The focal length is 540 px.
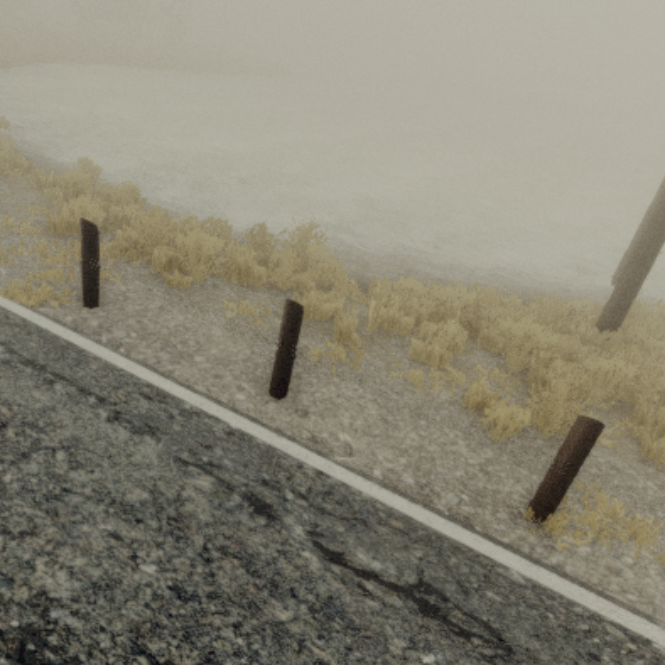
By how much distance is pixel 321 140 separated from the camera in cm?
2144

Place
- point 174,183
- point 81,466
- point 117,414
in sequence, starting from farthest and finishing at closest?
point 174,183, point 117,414, point 81,466

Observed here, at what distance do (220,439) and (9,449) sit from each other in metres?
1.55

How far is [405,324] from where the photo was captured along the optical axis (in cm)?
699

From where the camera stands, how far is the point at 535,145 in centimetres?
3355

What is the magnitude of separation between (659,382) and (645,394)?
1.18 ft

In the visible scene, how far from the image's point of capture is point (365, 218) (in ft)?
41.1

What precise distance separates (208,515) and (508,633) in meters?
2.00

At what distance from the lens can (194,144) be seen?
1661cm

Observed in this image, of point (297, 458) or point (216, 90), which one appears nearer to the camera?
point (297, 458)

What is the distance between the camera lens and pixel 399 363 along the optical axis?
20.6 feet

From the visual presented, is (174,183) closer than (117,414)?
No

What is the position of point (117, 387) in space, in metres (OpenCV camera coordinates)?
(-1.92, 0.49, 4.60)

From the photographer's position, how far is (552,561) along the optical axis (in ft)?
13.7

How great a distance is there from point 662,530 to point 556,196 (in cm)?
1708

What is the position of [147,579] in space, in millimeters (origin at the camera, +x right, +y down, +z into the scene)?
(-1088, 1448, 3025)

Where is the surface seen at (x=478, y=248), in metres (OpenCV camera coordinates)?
(3.05, -1.78, 12.02)

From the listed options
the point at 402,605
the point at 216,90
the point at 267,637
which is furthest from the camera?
the point at 216,90

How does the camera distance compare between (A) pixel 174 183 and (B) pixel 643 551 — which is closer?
(B) pixel 643 551

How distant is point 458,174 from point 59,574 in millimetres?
19669

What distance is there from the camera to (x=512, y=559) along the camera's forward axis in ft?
12.9

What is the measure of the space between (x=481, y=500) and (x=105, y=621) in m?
3.08
